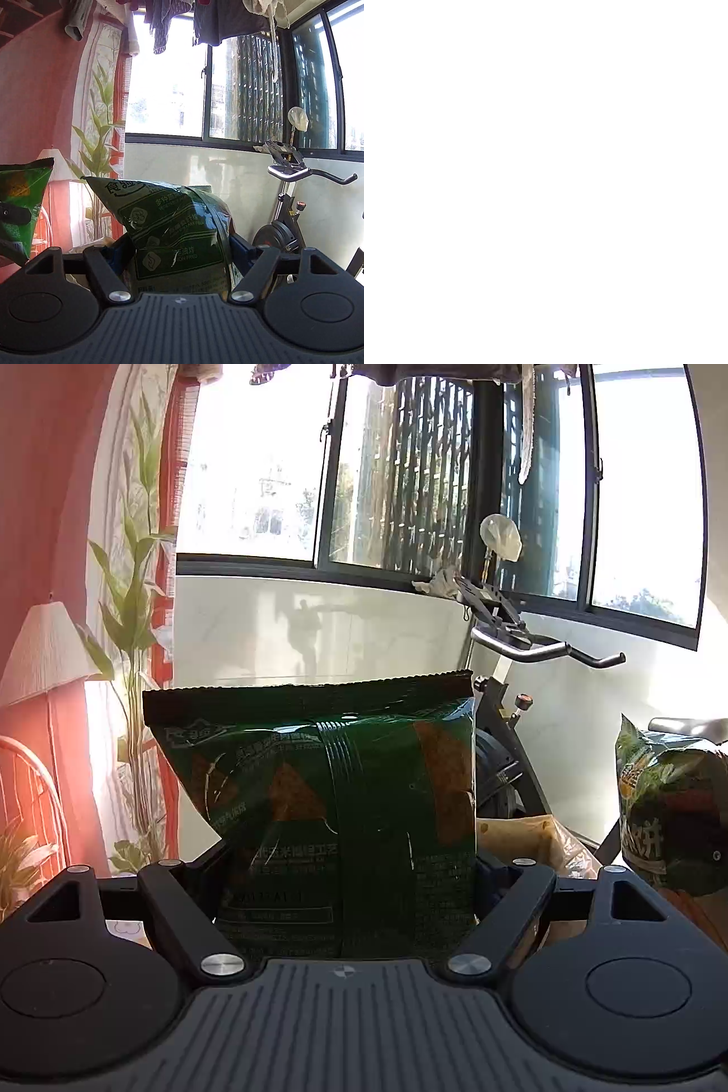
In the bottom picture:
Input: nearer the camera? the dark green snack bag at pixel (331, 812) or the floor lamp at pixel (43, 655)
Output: dark green snack bag
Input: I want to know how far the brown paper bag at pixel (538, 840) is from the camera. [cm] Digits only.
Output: 44.4
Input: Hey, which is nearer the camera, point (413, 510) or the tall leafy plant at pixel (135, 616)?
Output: tall leafy plant at pixel (135, 616)
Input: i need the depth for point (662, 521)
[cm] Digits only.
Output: 101.6
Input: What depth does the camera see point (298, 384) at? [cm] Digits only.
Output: 109.5
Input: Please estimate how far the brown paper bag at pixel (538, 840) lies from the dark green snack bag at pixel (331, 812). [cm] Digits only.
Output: 40.5
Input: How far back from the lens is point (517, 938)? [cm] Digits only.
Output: 6.6
